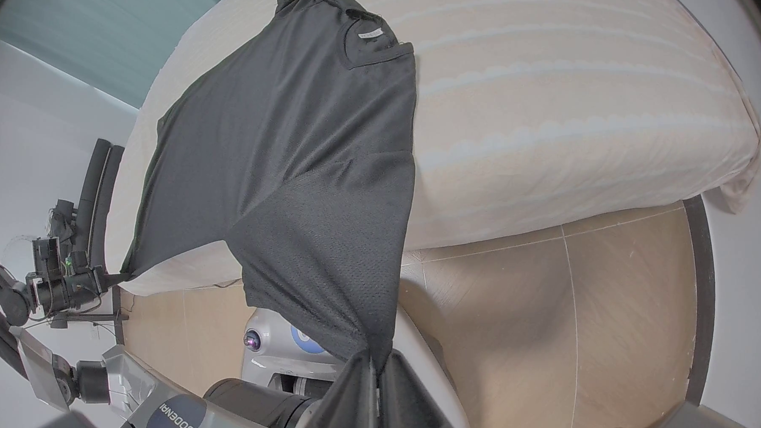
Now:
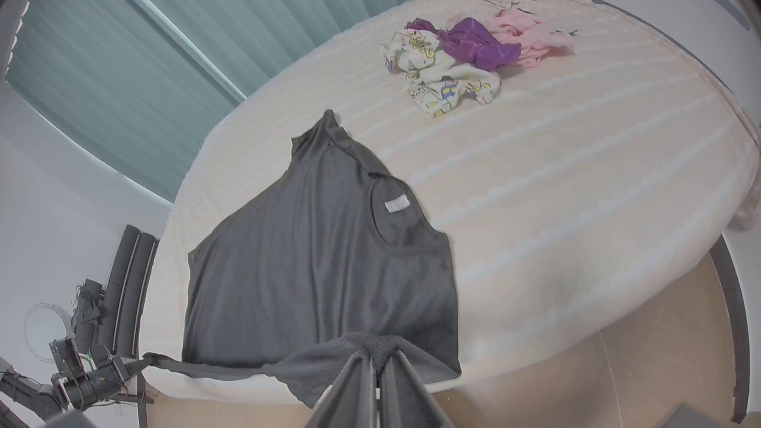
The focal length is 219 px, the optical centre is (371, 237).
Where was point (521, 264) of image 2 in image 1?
[488, 83]
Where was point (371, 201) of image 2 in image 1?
[345, 36]
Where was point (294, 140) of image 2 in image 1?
[280, 0]
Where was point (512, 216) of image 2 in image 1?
[483, 49]
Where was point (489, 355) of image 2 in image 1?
[447, 161]
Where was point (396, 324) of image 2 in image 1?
[350, 127]
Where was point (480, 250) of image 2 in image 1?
[447, 69]
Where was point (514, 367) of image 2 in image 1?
[476, 186]
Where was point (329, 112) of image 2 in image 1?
out of view
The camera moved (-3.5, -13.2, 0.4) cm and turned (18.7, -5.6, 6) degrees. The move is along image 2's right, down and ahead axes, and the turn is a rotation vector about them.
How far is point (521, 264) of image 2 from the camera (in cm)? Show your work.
Same point in image 1: (488, 83)
Lens distortion: too large to triangulate
Depth: about 20.3 cm
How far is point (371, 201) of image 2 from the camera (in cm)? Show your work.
Same point in image 1: (345, 36)
Lens distortion: too large to triangulate
Depth: about 31.9 cm
